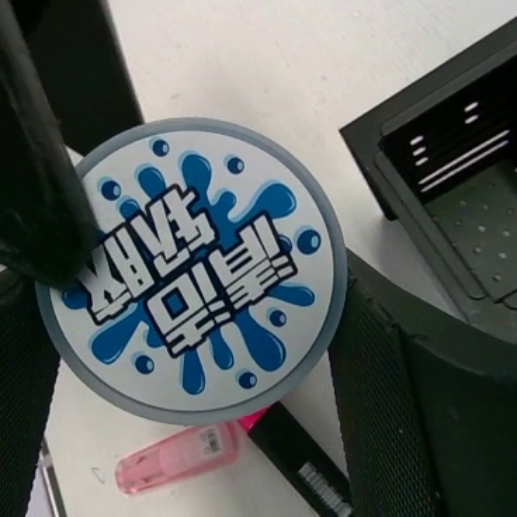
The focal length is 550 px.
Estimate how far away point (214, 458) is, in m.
0.325
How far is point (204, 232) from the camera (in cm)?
10.7
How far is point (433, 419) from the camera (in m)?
0.068
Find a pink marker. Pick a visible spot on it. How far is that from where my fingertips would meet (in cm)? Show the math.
Where the fingertips would meet: at (199, 249), depth: about 14.9 cm
Pink marker: at (198, 450), depth: about 32.9 cm
Ahead = object depth - fingertip depth = 32.9 - 14.9 = 18.0 cm
Right of the fingertips: about -0.8 cm
Down from the fingertips: about 14.1 cm
Total distance = sqrt(ahead^2 + right^2 + down^2) = sqrt(18.0^2 + (-0.8)^2 + 14.1^2) = 22.9 cm
